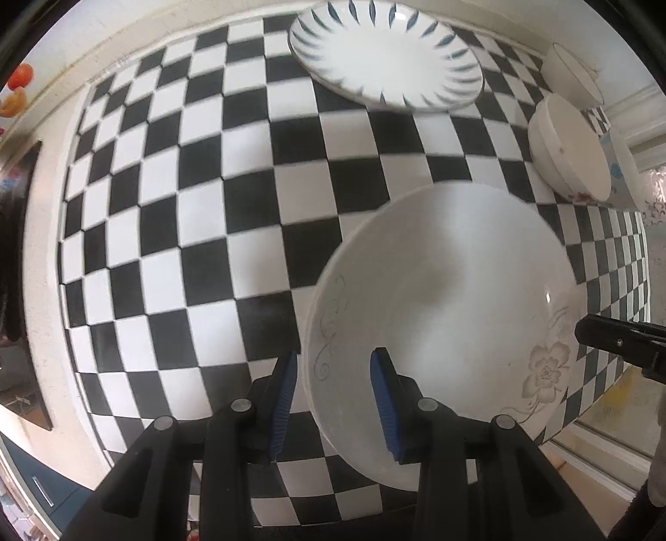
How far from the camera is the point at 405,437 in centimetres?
6.2

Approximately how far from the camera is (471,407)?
15.4 cm

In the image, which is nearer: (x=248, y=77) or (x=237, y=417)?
(x=237, y=417)

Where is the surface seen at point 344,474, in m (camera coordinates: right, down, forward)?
(0.009, 0.161, 0.165)

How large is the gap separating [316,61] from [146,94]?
17.7 centimetres

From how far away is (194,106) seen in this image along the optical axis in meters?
0.18

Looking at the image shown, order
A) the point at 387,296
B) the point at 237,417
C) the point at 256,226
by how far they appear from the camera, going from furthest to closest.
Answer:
1. the point at 256,226
2. the point at 387,296
3. the point at 237,417

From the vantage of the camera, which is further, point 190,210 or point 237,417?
point 190,210

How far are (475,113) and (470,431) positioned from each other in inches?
10.49

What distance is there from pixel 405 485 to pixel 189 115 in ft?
1.05

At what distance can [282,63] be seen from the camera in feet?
0.62

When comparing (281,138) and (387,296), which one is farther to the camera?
(281,138)

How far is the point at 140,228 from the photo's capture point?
168 millimetres

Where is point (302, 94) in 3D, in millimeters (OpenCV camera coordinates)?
(-25, -149, 187)

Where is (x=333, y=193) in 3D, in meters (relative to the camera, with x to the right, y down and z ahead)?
(0.000, -0.054, 0.182)

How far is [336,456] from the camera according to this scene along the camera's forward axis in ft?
0.55

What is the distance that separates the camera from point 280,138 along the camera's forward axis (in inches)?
7.16

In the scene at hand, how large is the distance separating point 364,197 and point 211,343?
5.90 inches

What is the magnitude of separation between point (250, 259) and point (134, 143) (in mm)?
170

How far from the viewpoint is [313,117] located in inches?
7.31

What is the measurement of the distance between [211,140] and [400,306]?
0.19 metres

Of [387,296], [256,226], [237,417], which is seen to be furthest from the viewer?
[256,226]

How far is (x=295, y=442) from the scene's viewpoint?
165 millimetres
